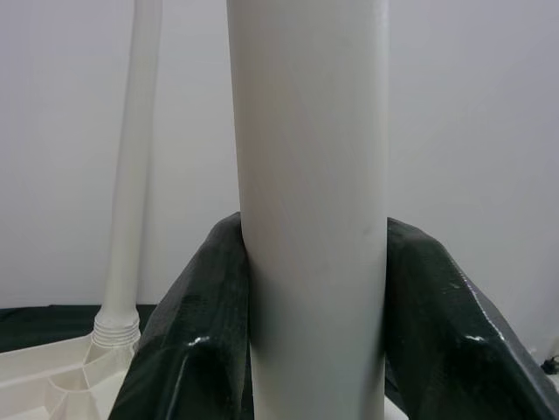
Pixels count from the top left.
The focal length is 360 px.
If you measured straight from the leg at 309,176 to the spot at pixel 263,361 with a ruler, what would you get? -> ~4.4 centimetres.
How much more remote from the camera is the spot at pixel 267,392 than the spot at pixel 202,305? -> ~2.2 centimetres.
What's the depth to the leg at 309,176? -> ~6.6 centimetres.
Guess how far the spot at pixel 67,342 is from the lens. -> ~37.5 centimetres.
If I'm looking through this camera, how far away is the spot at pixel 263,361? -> ~8.0 centimetres.
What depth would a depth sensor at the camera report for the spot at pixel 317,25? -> ~6.2 centimetres.
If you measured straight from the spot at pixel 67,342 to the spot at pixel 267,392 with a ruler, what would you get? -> ~38.4 centimetres.
